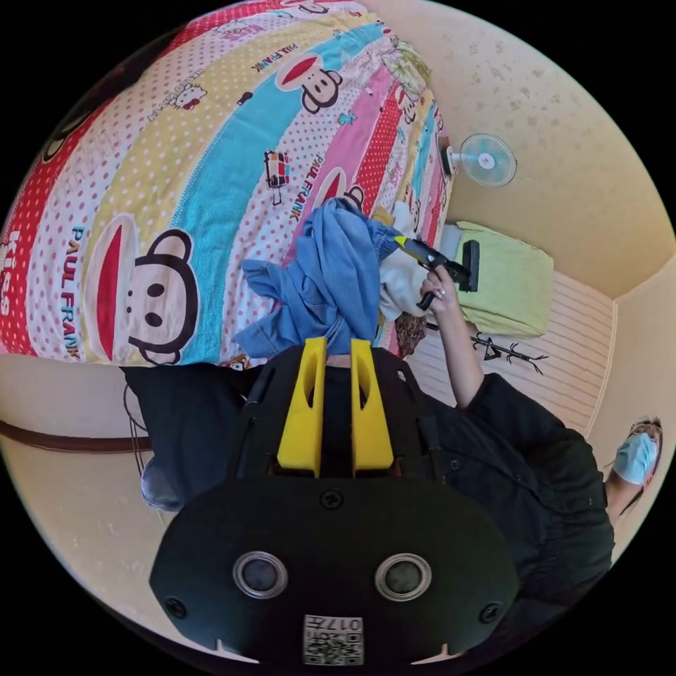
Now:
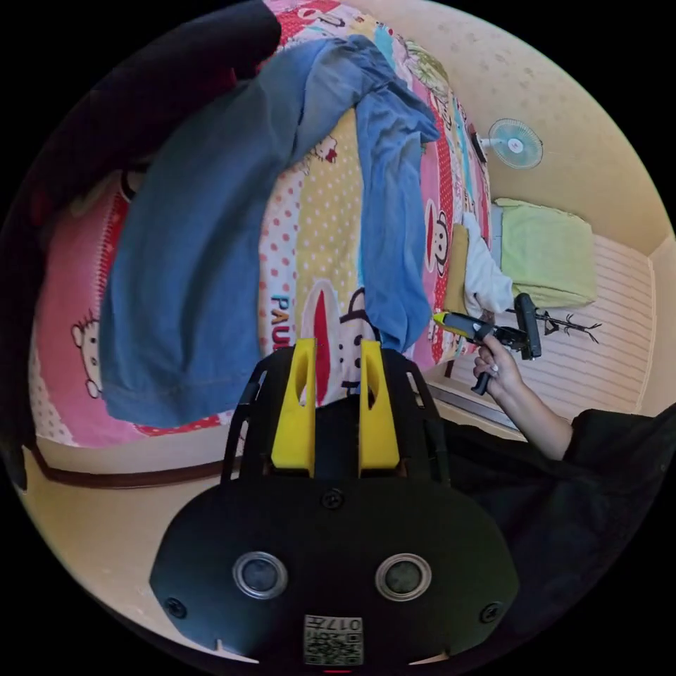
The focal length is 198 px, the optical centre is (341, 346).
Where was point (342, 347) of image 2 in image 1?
[132, 294]
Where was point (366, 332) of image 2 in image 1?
[171, 286]
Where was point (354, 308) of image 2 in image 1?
[157, 251]
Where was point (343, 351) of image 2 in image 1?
[133, 299]
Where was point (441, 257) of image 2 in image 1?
hidden
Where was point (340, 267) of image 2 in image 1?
[154, 205]
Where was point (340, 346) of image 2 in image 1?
[129, 292]
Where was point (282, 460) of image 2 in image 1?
on the gripper
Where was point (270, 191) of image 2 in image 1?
out of view
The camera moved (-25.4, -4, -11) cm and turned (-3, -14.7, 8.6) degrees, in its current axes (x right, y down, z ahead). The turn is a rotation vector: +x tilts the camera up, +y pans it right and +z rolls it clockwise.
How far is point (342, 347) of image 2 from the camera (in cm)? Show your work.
Same point in image 1: (132, 294)
Lens distortion: too large to triangulate
Estimated depth ≈ 36.0 cm
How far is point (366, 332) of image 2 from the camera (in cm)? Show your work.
Same point in image 1: (171, 286)
Lens distortion: too large to triangulate
Estimated depth ≈ 39.2 cm
